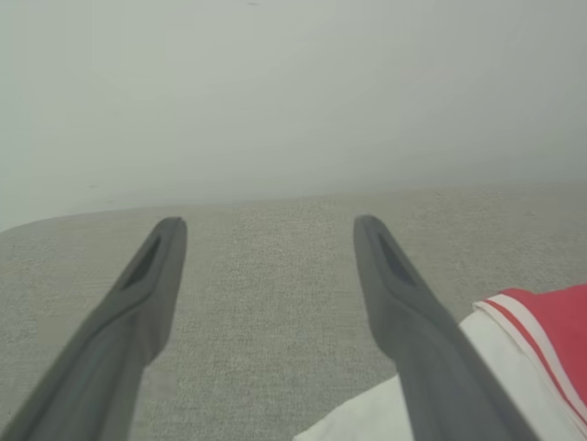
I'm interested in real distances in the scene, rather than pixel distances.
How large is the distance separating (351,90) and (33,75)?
41.7 centimetres

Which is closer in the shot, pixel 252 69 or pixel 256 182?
pixel 252 69

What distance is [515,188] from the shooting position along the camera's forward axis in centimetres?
38.0

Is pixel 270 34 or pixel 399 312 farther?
pixel 270 34

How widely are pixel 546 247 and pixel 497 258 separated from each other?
37mm

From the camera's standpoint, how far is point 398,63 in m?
0.506

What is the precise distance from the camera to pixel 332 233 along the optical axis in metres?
0.342

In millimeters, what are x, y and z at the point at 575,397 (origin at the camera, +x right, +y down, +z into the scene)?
(130, 82, 197)

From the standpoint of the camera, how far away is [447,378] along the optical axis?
0.211ft

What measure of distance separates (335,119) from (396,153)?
9.6cm

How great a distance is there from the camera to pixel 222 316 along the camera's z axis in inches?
10.60

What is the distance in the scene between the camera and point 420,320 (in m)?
0.074

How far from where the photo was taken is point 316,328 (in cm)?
25.4

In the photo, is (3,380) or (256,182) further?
(256,182)

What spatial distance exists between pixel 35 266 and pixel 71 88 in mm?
296

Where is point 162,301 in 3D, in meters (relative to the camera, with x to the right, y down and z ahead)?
(-0.027, 0.016, 0.086)

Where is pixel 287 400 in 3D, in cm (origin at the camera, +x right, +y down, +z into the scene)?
(-0.3, 9.0, 21.6)

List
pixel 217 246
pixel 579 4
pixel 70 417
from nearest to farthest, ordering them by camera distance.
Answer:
pixel 70 417, pixel 217 246, pixel 579 4

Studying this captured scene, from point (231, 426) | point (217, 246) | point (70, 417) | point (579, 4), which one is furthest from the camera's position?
point (579, 4)

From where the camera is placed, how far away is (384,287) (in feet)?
0.268

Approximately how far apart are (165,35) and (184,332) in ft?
1.275

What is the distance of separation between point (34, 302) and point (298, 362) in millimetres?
205

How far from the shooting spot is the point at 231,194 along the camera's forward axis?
620mm
